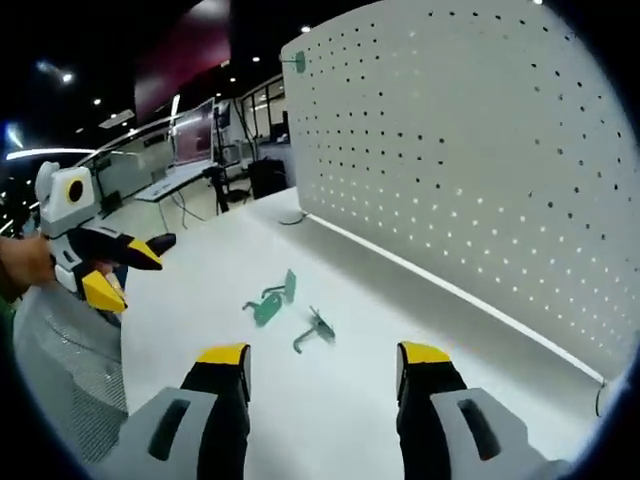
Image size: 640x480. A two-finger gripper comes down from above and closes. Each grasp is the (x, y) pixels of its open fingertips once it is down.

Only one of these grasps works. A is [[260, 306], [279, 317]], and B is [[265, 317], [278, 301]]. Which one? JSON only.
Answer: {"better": "A", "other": "too_narrow"}

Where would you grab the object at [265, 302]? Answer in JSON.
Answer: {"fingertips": [[257, 299], [289, 320]]}

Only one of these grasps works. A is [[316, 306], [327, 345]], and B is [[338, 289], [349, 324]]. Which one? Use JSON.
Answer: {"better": "A", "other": "misses"}

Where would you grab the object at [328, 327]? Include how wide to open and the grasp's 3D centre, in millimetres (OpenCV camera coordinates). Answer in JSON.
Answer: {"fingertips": [[312, 331], [331, 318]], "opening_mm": 26, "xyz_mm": [-2, 82, 214]}

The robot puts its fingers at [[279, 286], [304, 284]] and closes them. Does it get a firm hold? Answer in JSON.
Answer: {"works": true}

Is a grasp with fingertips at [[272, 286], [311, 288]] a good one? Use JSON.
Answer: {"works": true}

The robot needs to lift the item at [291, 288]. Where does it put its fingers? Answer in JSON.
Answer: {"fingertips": [[280, 287], [302, 287]]}

